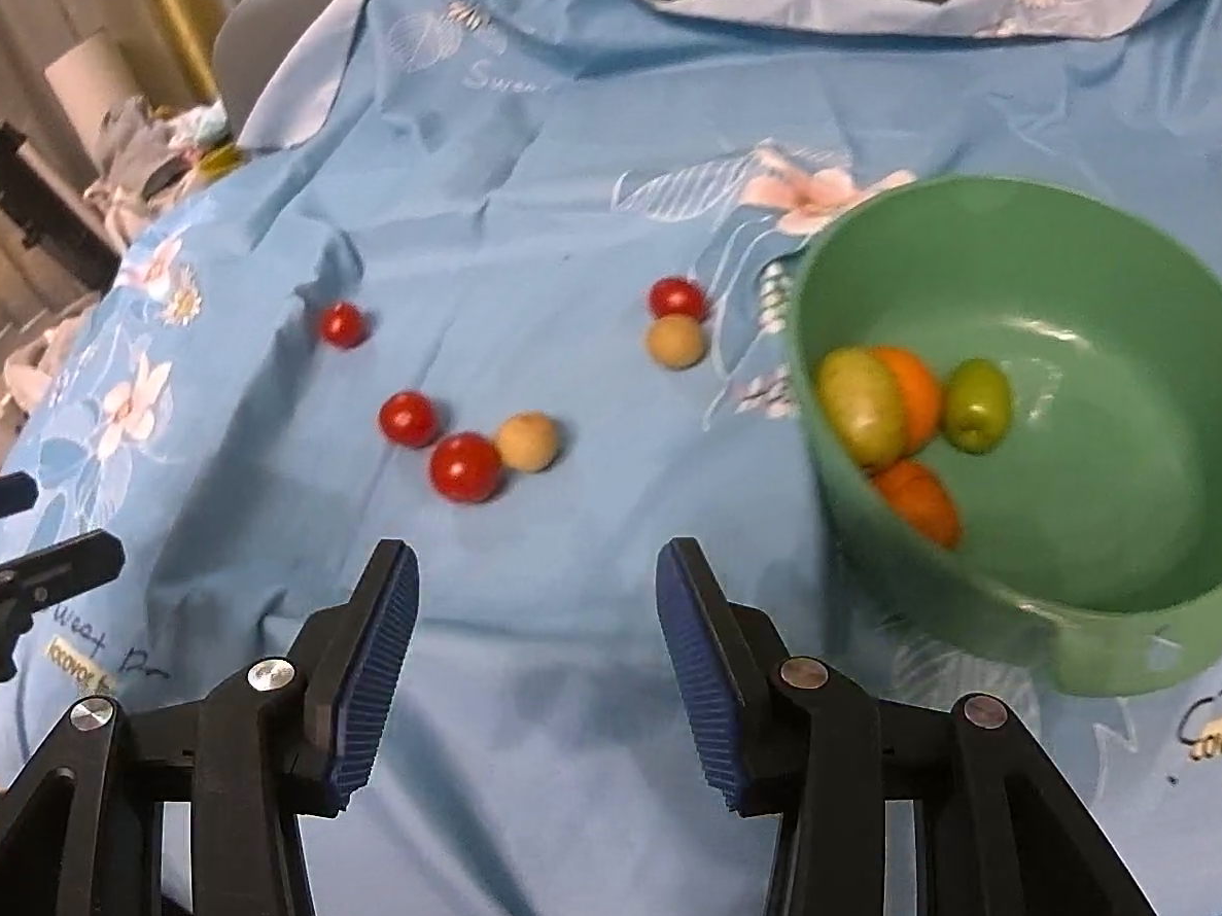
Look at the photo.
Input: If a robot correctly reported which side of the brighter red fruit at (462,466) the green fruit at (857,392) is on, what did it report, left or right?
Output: right
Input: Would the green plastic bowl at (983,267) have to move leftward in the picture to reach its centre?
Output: yes
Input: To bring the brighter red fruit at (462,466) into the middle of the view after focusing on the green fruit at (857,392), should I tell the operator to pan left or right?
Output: left
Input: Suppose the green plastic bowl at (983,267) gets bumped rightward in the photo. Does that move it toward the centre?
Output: no
